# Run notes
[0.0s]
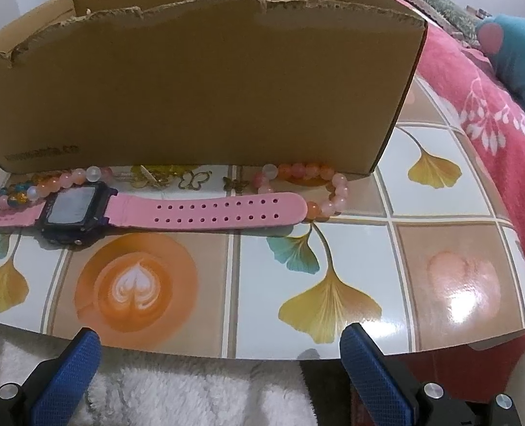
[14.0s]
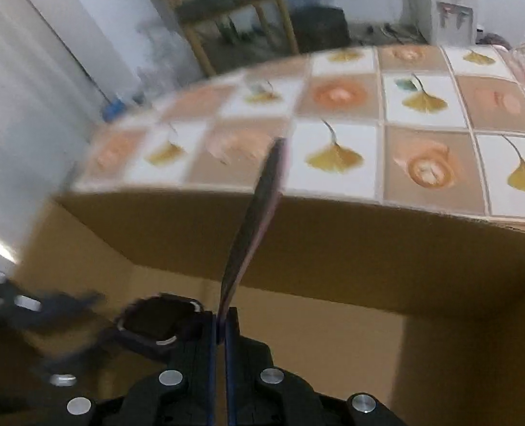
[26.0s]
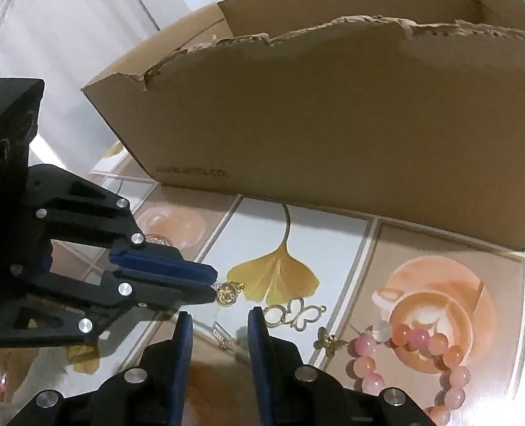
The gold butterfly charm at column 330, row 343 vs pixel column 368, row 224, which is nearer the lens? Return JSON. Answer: {"answer": "gold butterfly charm at column 330, row 343"}
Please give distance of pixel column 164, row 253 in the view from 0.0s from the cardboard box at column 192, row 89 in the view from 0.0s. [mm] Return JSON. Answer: {"answer_mm": 89}
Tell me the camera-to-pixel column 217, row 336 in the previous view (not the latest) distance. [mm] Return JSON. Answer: {"answer_mm": 107}
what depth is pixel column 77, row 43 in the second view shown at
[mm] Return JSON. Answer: {"answer_mm": 1101}
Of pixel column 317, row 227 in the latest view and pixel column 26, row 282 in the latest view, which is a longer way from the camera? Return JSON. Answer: {"answer": "pixel column 317, row 227 in the latest view"}
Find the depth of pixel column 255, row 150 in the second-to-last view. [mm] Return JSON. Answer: {"answer_mm": 295}
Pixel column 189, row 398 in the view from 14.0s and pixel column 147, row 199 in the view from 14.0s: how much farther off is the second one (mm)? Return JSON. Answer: {"answer_mm": 73}
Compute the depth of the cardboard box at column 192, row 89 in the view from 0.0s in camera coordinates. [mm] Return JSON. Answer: {"answer_mm": 142}
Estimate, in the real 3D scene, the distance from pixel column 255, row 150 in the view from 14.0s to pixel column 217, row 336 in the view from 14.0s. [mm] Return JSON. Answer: {"answer_mm": 219}
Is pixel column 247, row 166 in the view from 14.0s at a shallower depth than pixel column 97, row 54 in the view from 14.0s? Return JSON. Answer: {"answer": true}
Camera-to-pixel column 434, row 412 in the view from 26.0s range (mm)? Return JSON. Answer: {"answer_mm": 88}
